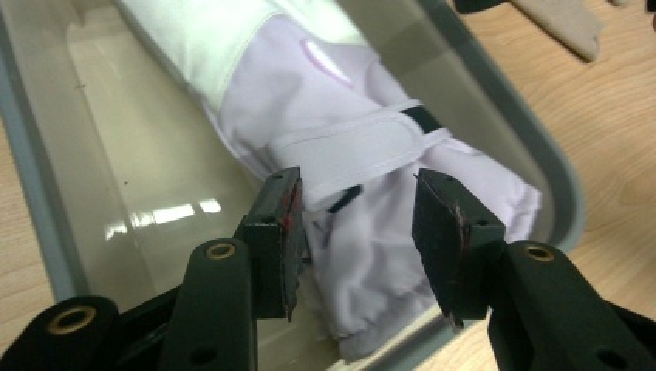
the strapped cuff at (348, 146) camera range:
127 millimeters
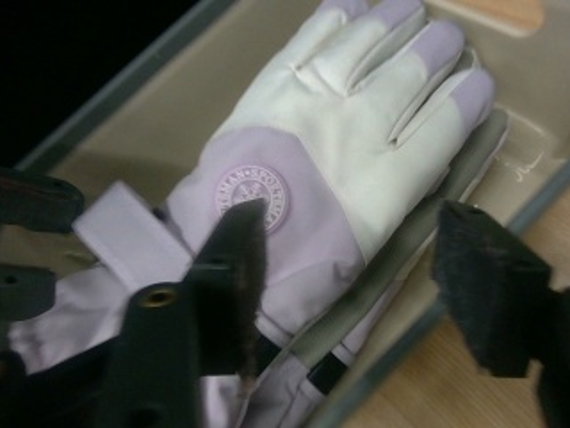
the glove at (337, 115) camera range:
162 millimeters
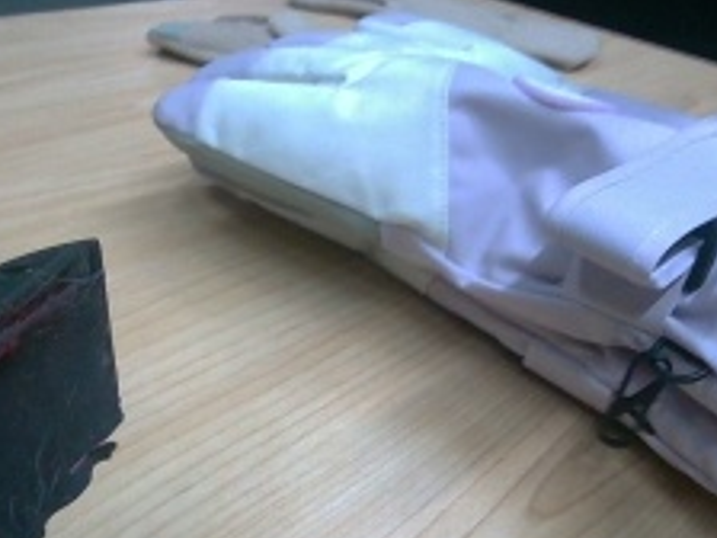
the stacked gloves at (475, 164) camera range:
209 millimeters
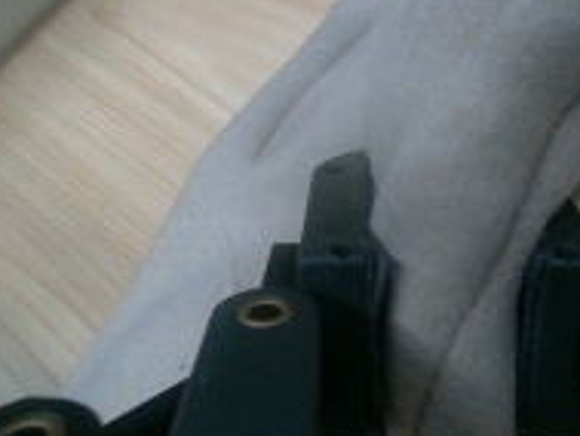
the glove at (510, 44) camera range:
72 millimeters
